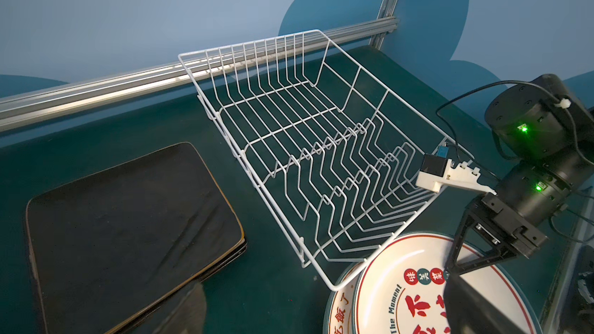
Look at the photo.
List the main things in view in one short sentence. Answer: A white wire dish rack, dark square trays, round plates with red rims and a black robot arm are in view.
How far apart sideways are the gripper tips and the top round plate at pixel <403, 280>, and in what direction, in centimeters? Answer: Right: 10.5 cm.
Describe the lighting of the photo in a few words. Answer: Fairly dim indoor lighting.
Could you estimate how far the top round plate at pixel <403, 280> is from the camera, in centimeters? Answer: 30.8 cm.
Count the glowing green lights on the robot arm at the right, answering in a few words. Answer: Two green lights.
